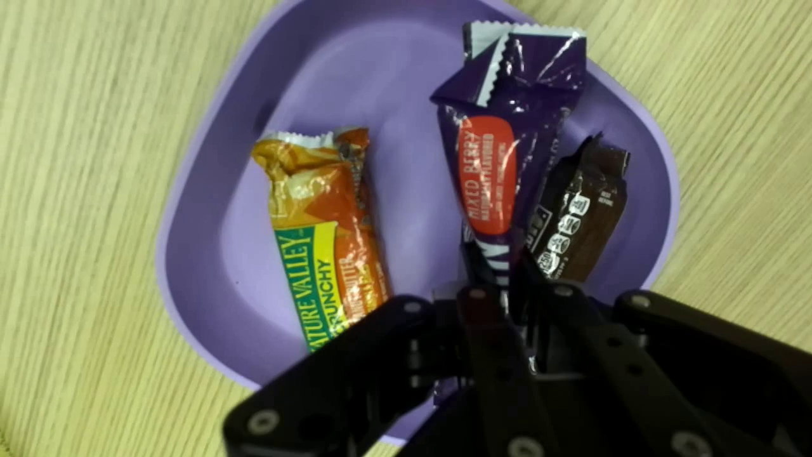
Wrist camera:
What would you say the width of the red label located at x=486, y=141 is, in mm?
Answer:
around 17 millimetres
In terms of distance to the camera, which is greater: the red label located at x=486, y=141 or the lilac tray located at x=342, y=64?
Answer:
the lilac tray
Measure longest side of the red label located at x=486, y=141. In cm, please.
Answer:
around 3.6 centimetres
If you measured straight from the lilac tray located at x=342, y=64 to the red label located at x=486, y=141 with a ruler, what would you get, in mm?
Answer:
around 77 millimetres
